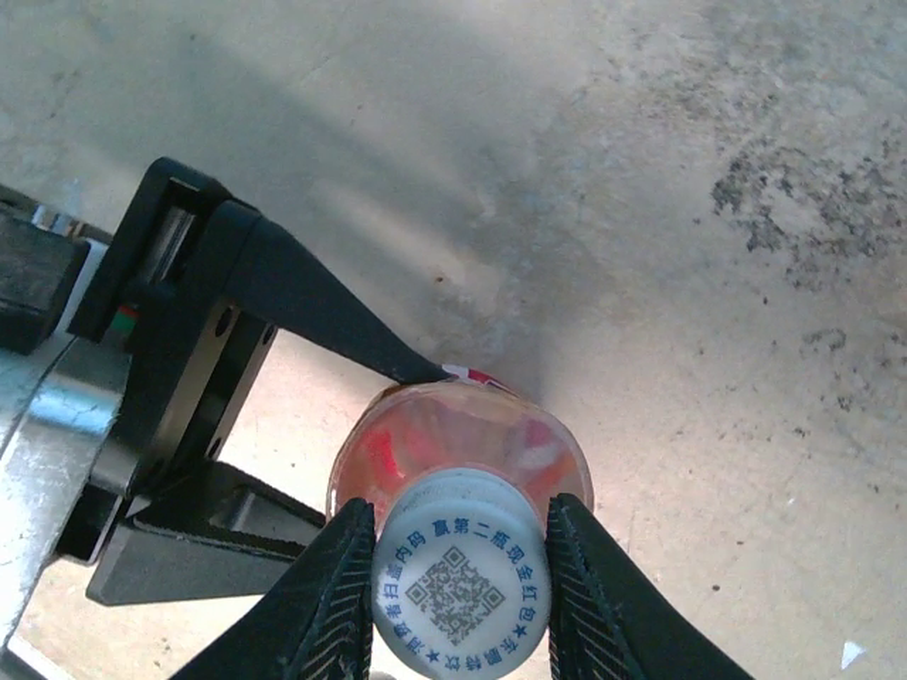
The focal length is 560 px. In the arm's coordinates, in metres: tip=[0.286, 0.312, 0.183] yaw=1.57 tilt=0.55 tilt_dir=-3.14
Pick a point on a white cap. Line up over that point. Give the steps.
White cap: at (457, 568)
Spot straight below the gripper: (462, 525)
Error right in the picture ≈ -0.001 m
Error up in the picture ≈ -0.004 m
Picture right, in the arm's axes = (cos(yaw), sin(yaw)) = (cos(1.57), sin(1.57)) = (0.001, 1.000)
Picture up, in the arm's axes = (-sin(yaw), cos(yaw)) = (-1.000, 0.001)
Move = error right × picture right + error up × picture up = -0.001 × (0.001, 1.000) + (-0.004) × (-1.000, 0.001) = (0.004, -0.001) m
Target = tip + move = (0.286, 0.312) + (0.004, -0.001) = (0.290, 0.311) m
Length of the move = √(0.004² + (-0.001)²) = 0.004 m
Lined up before the move (within 0.02 m)? 0.004 < 0.02, so yes
